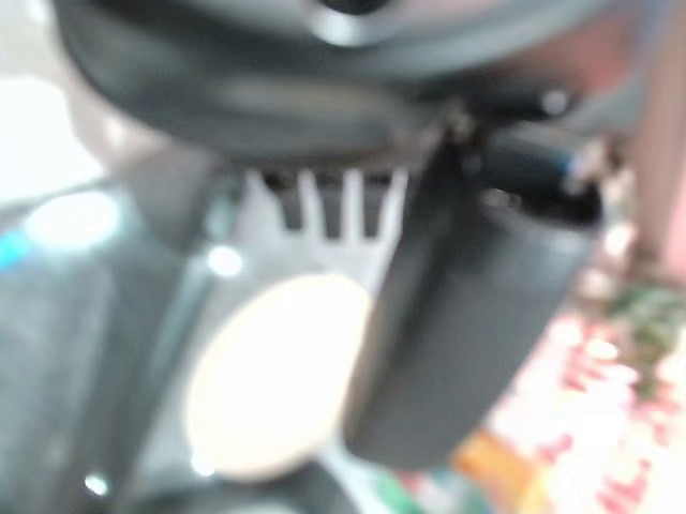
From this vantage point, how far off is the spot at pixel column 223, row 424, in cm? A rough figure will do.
23 cm from the camera.
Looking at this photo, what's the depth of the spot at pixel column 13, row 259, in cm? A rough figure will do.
Estimated at 15 cm.
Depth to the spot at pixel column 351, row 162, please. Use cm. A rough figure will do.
It's about 7 cm away.
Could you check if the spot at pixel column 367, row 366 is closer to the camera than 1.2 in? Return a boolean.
false
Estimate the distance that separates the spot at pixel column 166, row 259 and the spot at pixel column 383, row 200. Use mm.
roughly 137 mm
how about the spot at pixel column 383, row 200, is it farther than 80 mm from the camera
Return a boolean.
true
